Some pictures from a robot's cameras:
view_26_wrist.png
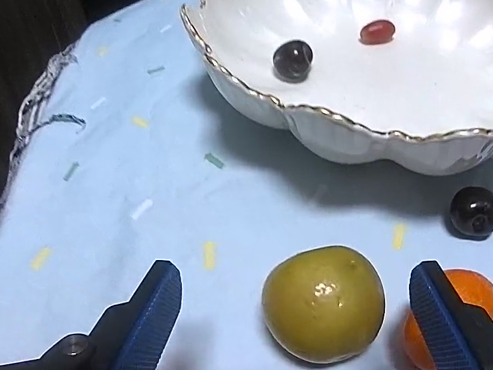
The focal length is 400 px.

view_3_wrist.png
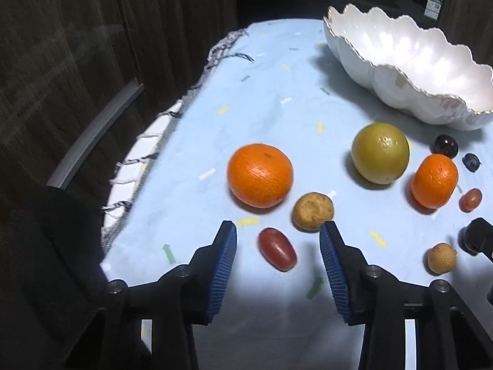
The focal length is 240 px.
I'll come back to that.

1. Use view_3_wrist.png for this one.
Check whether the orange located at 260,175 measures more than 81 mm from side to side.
no
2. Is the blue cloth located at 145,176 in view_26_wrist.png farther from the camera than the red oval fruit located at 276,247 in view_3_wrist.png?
yes
